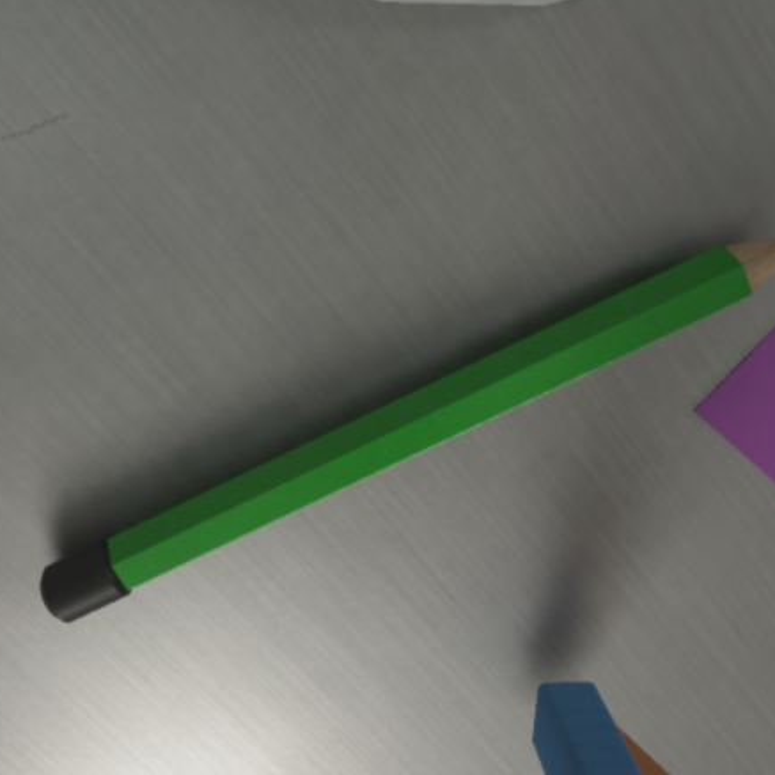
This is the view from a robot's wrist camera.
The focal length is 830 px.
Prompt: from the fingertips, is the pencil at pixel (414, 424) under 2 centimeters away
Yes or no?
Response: no

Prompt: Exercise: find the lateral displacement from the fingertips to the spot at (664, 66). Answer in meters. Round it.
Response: 0.06 to the right

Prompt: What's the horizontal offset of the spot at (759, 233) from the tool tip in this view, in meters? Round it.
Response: 0.07 to the right

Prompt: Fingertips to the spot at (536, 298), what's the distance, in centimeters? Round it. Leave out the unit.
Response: 8

